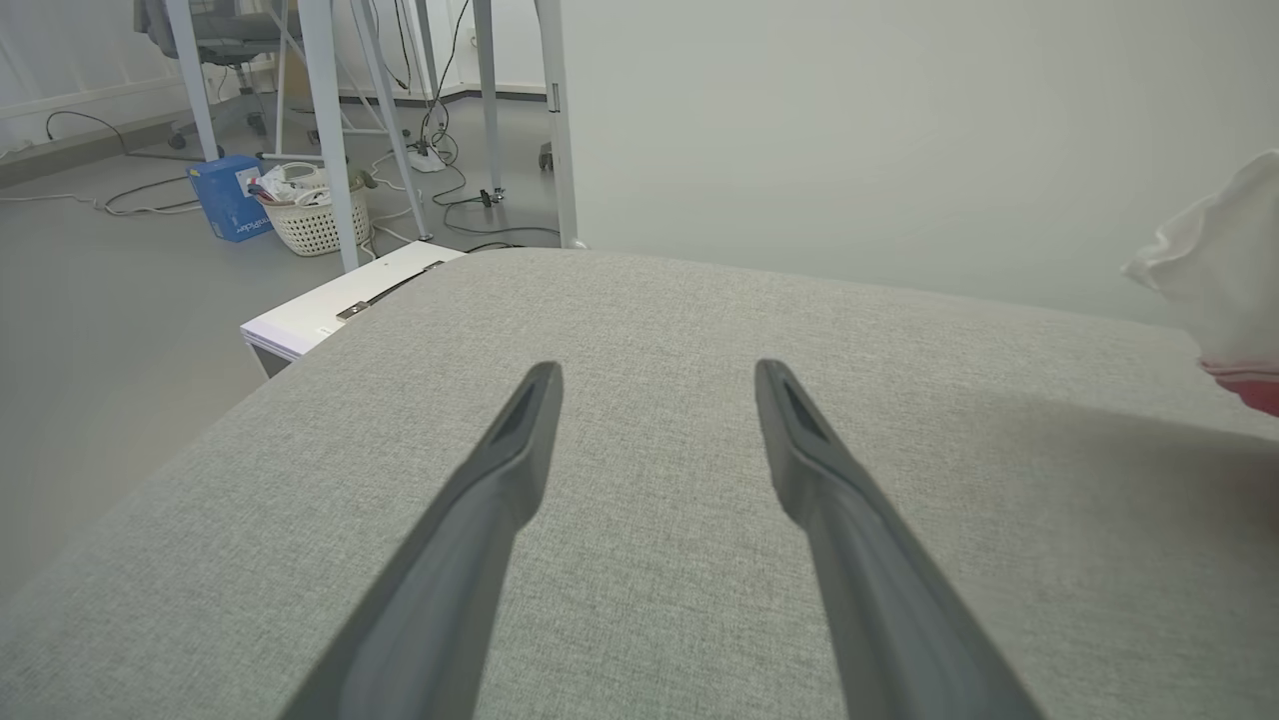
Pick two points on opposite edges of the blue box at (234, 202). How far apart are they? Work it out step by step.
Actual span: about 21.2 cm
Opposite edges: (220, 158), (246, 239)
Apparent span = sqrt((246 - 220)^2 + (239 - 158)^2) = 85 px
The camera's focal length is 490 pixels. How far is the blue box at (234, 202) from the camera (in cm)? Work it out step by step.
Depth = focal length * actual span / apparent span = 490 * 21.2 / 85 = 122.2 cm
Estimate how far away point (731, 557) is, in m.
0.194
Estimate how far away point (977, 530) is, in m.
0.200
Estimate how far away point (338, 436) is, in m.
0.255
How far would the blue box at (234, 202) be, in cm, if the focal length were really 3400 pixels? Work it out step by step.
Depth = focal length * actual span / apparent span = 3400 * 21.2 / 85 = 848.0 cm
